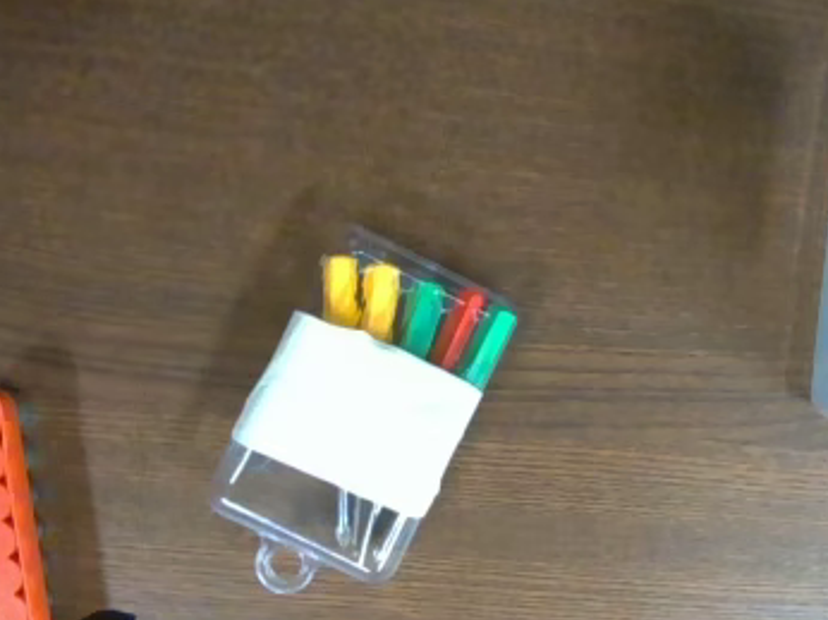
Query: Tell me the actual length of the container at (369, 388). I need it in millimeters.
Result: 135
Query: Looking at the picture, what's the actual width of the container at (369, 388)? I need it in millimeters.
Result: 67
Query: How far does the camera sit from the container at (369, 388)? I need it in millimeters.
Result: 262
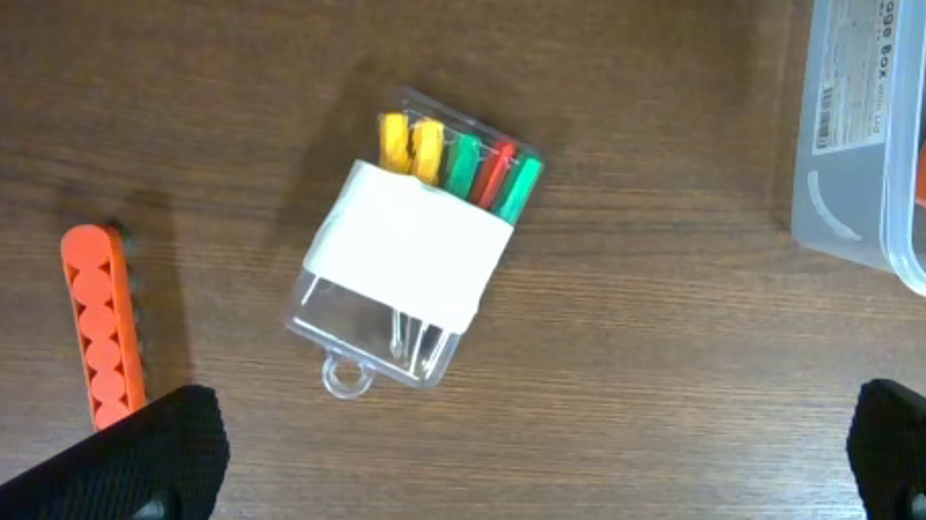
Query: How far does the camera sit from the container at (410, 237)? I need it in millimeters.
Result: 265
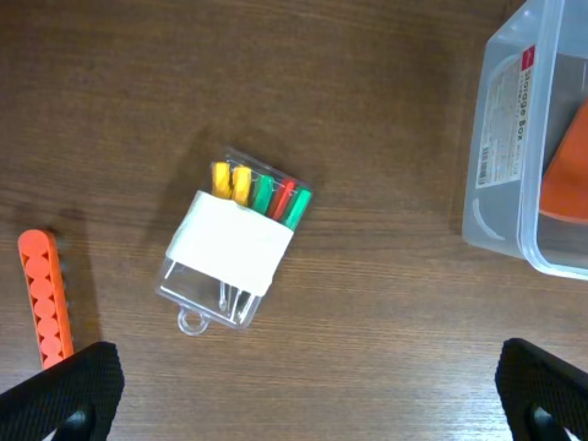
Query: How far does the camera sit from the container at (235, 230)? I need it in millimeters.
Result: 262
